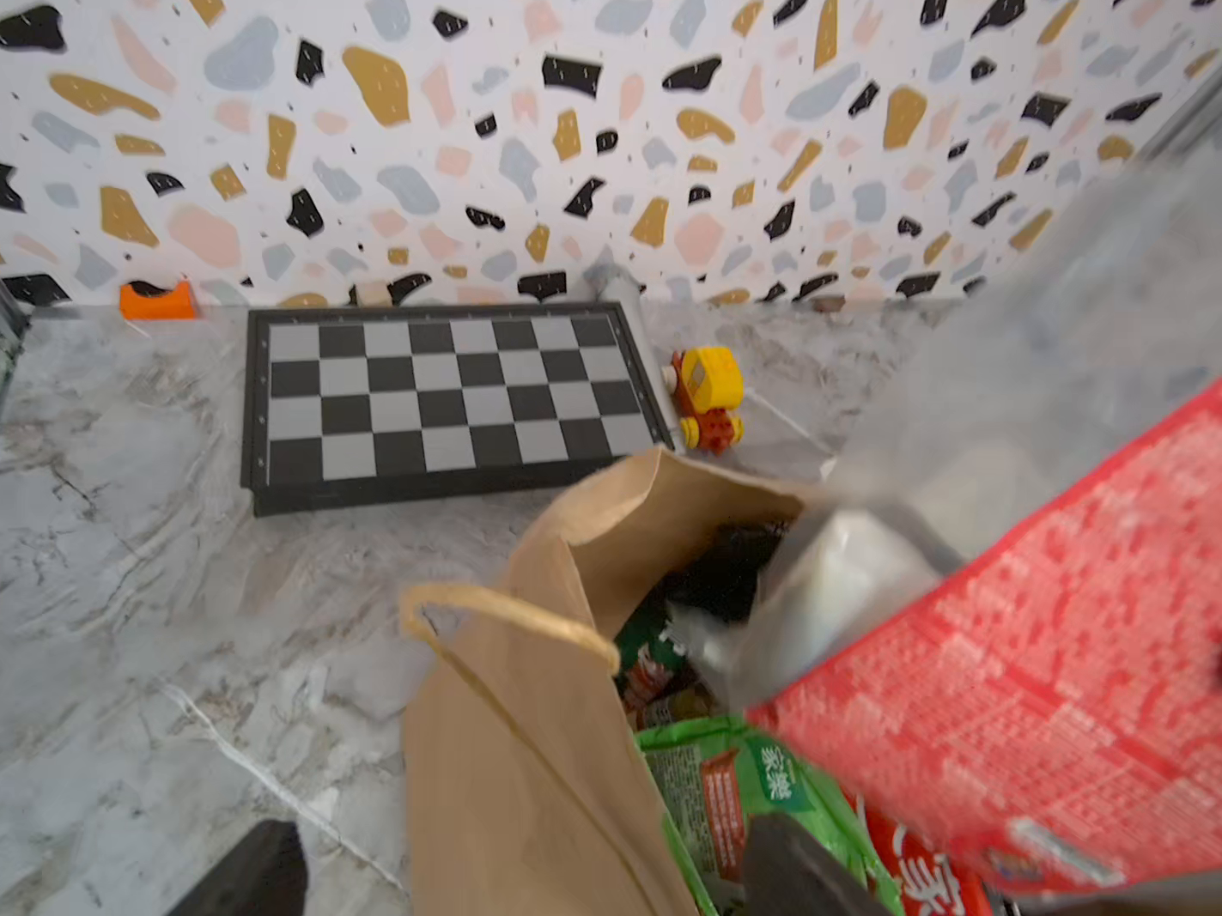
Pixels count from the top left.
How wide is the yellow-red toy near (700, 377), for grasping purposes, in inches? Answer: 2.5 inches, roughly.
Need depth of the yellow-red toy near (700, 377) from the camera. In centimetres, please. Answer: 53.5 centimetres, roughly.
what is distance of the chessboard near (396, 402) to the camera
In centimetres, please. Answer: 48.3 centimetres, roughly.
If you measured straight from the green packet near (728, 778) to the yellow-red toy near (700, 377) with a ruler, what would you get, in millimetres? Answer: My estimate is 375 millimetres.
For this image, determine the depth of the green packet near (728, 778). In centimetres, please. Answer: 24.5 centimetres, roughly.
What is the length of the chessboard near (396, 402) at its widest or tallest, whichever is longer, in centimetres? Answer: About 35.2 centimetres.
